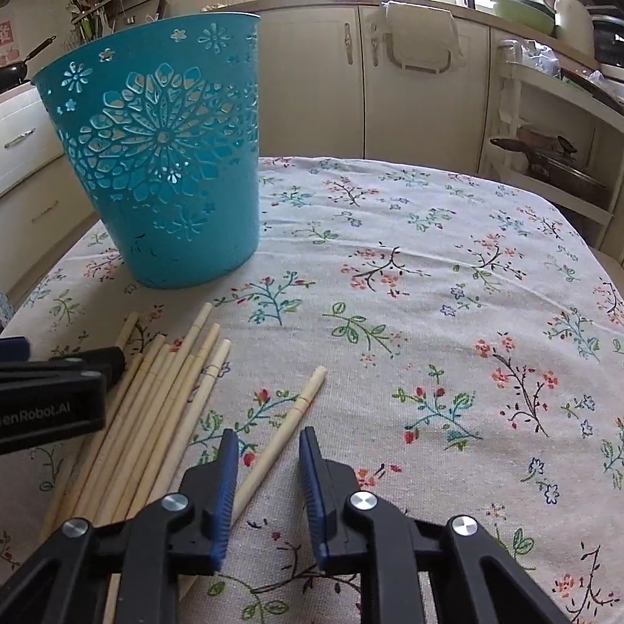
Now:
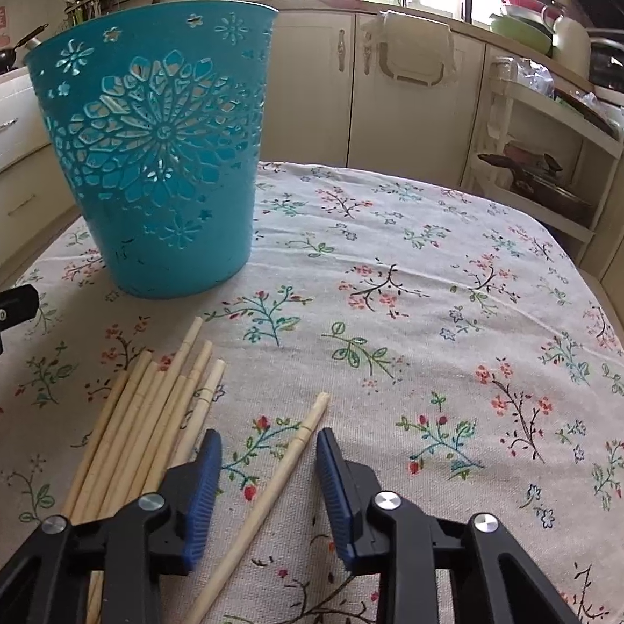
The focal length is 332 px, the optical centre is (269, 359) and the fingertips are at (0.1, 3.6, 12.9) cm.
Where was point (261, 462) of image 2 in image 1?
[260, 431]
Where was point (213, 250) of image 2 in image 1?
[219, 240]
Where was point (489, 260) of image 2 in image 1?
[494, 239]
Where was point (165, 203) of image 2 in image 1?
[171, 200]
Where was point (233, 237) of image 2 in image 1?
[238, 228]
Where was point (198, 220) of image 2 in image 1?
[202, 213]
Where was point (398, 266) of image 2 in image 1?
[401, 249]
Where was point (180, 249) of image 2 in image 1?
[189, 240]
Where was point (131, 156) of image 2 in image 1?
[136, 159]
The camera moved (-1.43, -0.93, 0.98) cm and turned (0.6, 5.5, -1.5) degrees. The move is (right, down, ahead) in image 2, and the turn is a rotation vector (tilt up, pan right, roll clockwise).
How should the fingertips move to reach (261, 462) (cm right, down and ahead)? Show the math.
In image 1: (260, 431)
Lens distortion: small
Without the rotation = (260, 431) rotated by (-0.6, -5.5, 1.5) degrees = (226, 435)
Shift in x = 226 - 261 = -35 px
Pixels from centre = 226 - 269 = -43 px
Depth = (focal length × move right - pixels from centre × move ahead) / shift = (332 × (-1.43) - (-43) × 0.98) / (-35) = (-474.76 - (-42.14)) / (-35) = -432.62 / (-35) = 12.4 cm
Right of the camera ≈ -0.3 cm
Down from the camera ≈ 4.0 cm
From the fingertips = (right, down, depth) - fingertips = (-0.3, 4.0, 12.4) - (0.1, 3.6, 12.9) = (-0.4, 0.4, -0.5) cm
Is that point where the fingertips would close? yes
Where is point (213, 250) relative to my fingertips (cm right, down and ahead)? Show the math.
In image 1: (219, 240)
Lens distortion: small
Without the rotation = (219, 240) rotated by (-0.6, -5.5, 1.5) degrees = (189, 240)
Shift in x = 189 - 213 = -24 px
Pixels from centre = 189 - 269 = -80 px
Depth = (focal length × move right - pixels from centre × move ahead) / shift = (332 × (-1.43) - (-80) × 0.98) / (-24) = (-474.76 - (-78.4)) / (-24) = -396.36 / (-24) = 16.5 cm
Right of the camera ≈ -2.9 cm
Down from the camera ≈ -5.7 cm
From the fingertips = (right, down, depth) - fingertips = (-2.9, -5.7, 16.5) - (0.1, 3.6, 12.9) = (-3.0, -9.3, 3.6) cm
Is that point where the fingertips would close? no
